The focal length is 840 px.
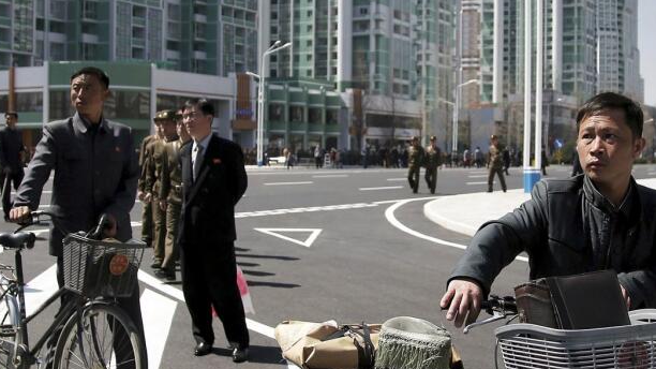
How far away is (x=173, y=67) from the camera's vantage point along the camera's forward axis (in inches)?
3147

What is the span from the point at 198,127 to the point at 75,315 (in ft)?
8.82

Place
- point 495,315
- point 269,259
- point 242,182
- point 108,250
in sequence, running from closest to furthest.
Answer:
point 495,315 → point 108,250 → point 242,182 → point 269,259

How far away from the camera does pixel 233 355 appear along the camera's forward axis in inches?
265

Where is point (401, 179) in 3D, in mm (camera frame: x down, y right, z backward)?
(-231, 3457, -39215)

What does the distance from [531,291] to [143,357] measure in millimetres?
2961

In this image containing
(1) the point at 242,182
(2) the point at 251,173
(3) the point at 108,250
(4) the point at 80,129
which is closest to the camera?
(3) the point at 108,250

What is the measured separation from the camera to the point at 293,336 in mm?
3166

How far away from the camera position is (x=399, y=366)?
283 centimetres

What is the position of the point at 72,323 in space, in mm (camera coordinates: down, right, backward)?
(769, -1414, -4835)

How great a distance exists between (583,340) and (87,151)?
4.23 m

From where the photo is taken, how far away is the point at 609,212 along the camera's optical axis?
288 cm

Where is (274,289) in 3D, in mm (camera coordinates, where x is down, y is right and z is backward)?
(1199, -598, -9820)

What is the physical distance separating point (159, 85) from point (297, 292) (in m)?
65.1

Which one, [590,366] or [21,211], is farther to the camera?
[21,211]

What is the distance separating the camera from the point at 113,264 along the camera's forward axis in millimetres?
4707

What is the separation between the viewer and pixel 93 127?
572cm

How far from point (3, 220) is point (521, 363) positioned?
54.2 feet

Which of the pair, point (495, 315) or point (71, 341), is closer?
point (495, 315)

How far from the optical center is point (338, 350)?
3036mm

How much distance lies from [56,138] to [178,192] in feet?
14.7

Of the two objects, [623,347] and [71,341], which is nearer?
[623,347]

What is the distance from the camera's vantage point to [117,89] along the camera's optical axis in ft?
234
